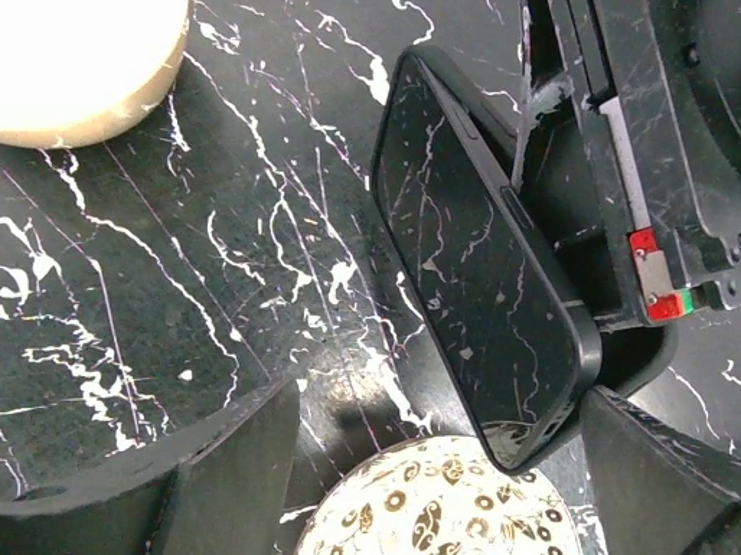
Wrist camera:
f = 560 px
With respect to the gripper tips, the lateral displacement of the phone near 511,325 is 1.9 cm right.
